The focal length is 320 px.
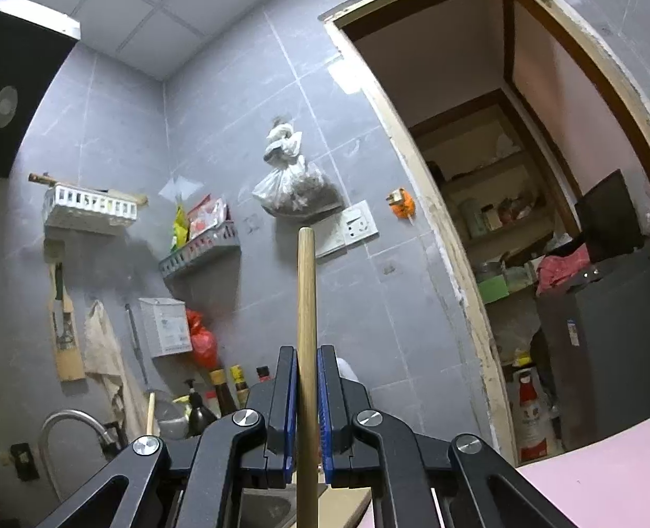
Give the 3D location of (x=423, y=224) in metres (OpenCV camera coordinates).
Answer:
(0.224, -0.089, 0.701)

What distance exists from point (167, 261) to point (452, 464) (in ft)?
3.162

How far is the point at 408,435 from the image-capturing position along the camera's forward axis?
71 millimetres

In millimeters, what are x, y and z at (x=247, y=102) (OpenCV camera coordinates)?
(-248, -537, 951)

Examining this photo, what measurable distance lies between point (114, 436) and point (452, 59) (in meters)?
2.374

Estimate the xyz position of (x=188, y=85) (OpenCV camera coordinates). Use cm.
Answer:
(-55.7, -75.6, 111.5)

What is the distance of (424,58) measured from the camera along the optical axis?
1592 millimetres

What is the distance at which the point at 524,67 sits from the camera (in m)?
1.248

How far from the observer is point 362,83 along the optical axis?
789mm

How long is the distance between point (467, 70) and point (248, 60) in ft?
4.949

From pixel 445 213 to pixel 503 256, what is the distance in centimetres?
125.6

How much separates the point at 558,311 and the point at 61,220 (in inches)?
63.27

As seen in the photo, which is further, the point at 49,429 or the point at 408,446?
the point at 49,429

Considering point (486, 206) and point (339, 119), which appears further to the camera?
point (486, 206)

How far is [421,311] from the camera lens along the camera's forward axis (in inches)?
26.98

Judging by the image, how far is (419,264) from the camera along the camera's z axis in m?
0.698

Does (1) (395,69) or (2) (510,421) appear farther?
(1) (395,69)

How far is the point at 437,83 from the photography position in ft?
5.871

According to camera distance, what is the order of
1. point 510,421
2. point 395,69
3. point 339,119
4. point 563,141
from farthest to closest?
point 395,69 > point 563,141 > point 339,119 > point 510,421

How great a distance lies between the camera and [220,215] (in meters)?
0.882

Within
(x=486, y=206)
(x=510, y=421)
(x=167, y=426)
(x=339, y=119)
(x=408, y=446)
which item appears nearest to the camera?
(x=408, y=446)

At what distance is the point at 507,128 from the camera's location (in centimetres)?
172.3

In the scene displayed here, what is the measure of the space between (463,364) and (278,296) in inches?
19.28
